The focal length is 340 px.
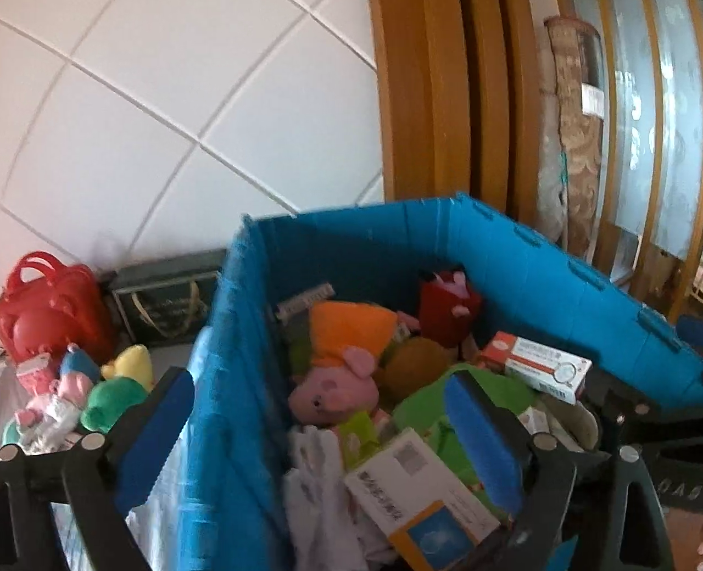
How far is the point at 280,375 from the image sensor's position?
436 mm

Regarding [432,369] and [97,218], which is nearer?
[432,369]

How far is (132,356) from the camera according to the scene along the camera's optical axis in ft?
1.651

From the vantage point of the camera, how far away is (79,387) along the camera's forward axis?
42.2 cm

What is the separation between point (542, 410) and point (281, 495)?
0.837ft

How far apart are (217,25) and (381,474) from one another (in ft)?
2.810

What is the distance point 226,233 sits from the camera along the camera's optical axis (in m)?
0.768

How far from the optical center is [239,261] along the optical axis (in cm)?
37.0

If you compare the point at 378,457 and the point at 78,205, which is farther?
the point at 78,205

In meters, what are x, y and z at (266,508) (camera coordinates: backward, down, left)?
(-0.197, 0.159, 0.056)

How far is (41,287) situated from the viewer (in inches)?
19.17

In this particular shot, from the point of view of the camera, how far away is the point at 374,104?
75.5cm

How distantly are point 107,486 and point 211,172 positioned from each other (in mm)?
760

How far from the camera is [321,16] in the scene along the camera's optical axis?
61.0 centimetres

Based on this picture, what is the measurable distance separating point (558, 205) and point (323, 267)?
0.786 metres

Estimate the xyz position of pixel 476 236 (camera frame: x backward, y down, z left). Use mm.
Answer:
(-538, -81, -212)

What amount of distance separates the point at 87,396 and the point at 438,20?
1054 millimetres

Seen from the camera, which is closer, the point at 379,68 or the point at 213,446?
the point at 213,446

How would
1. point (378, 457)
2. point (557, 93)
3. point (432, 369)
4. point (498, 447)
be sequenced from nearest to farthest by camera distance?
point (498, 447), point (378, 457), point (432, 369), point (557, 93)

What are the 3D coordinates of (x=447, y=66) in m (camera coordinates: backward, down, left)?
(-0.636, -0.497, -0.235)

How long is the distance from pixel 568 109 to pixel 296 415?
1115mm

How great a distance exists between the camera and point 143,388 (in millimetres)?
488

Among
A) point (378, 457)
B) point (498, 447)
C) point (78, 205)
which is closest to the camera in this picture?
point (498, 447)
